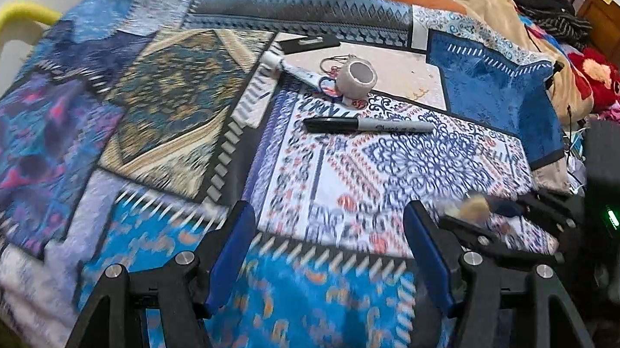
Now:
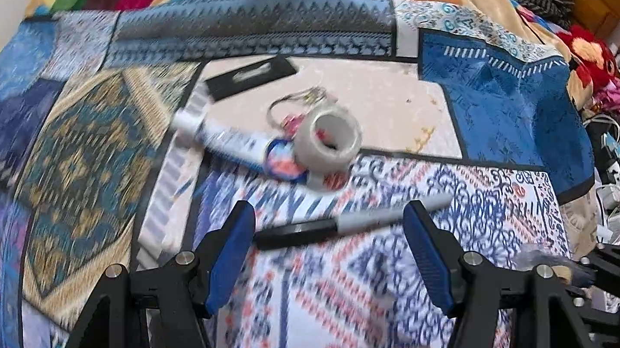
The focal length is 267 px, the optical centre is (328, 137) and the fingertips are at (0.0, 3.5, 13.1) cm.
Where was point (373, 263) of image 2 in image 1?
[377, 151]
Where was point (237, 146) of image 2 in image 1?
[302, 75]
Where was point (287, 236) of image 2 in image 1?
[327, 125]
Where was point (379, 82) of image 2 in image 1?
[394, 60]
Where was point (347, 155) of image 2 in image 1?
[368, 85]
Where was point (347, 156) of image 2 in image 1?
[368, 85]
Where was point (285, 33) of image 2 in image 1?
[330, 23]
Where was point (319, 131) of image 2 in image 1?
[352, 71]
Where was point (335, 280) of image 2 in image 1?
[353, 155]
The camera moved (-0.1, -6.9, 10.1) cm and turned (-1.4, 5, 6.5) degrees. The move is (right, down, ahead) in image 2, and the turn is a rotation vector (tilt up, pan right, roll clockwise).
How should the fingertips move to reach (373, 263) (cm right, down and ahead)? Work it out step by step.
Match in image 1: (377, 151)
Lens distortion: too large to triangulate
Depth by eye ≈ 13.7 cm
Right of the camera ≈ 2.5 cm
Down from the camera ≈ 7.1 cm
From the fingertips = (right, down, depth) - fingertips = (2.5, 7.1, 13.7) - (0.0, 3.5, 13.1) = (2.5, 3.6, 0.6) cm
Would the fingertips close on that exact spot? no
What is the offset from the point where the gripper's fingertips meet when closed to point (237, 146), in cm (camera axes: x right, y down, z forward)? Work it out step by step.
Match in image 1: (302, 75)
Lens distortion: small
With the camera's turn undone = (302, 75) rotated by (1.4, -5, -6.5) degrees = (271, 72)
Parallax in y = 72 - 146 = -74 px
Pixels from centre = 72 - 137 = -65 px
Depth = (focal length * move down - pixels from centre * move ahead) / parallax = (267 * (-6.9) - (-65) * 10.1) / (-74) = (-1842.3 - (-656.5)) / (-74) = -1185.8 / (-74) = 16.0 cm
Right of the camera ≈ -5.7 cm
Down from the camera ≈ 0.6 cm
From the fingertips = (right, down, depth) - fingertips = (-5.7, 0.6, 16.0) - (0.0, 3.5, 13.1) = (-5.7, -2.9, 2.9) cm
Would the fingertips close on that exact spot? no
